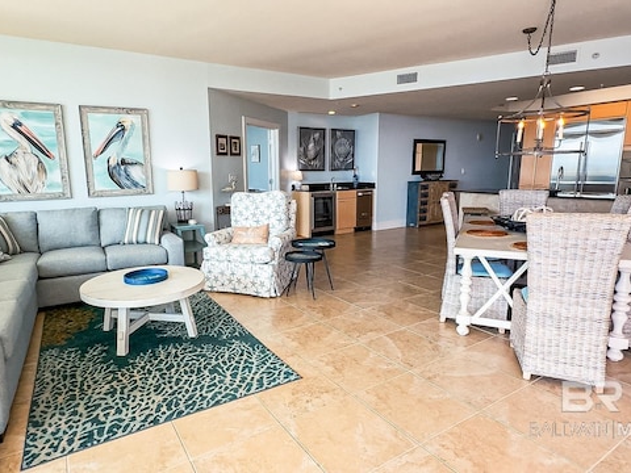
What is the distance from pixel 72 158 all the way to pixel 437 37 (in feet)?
13.7

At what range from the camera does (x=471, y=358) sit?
2.84 meters

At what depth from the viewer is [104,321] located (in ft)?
10.4

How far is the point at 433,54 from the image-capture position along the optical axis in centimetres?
482

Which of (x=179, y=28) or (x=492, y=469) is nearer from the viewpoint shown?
(x=492, y=469)

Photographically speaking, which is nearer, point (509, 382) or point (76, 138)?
point (509, 382)

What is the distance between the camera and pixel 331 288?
435 cm

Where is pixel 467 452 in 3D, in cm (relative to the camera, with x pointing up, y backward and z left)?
(-102, -190, -71)

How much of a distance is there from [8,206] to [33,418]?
2.94 m

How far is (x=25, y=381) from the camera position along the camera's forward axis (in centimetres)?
235

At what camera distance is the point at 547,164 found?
23.8 ft

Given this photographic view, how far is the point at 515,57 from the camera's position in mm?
4809

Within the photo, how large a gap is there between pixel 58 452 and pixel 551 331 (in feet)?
9.00

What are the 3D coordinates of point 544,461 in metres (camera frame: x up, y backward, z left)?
(-1.02, -1.86, -1.03)

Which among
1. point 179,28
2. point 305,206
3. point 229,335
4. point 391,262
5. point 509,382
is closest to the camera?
point 509,382

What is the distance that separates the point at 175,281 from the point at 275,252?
1206 mm

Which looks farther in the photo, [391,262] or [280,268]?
[391,262]

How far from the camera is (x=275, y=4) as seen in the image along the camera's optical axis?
3.15 metres

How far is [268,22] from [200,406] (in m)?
3.26

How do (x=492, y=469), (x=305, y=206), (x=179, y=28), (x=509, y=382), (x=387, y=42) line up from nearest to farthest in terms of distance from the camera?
(x=492, y=469)
(x=509, y=382)
(x=179, y=28)
(x=387, y=42)
(x=305, y=206)

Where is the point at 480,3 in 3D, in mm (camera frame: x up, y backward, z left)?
(1882, -3273, -1316)

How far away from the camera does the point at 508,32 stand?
159 inches

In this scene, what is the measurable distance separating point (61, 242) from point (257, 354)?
105 inches
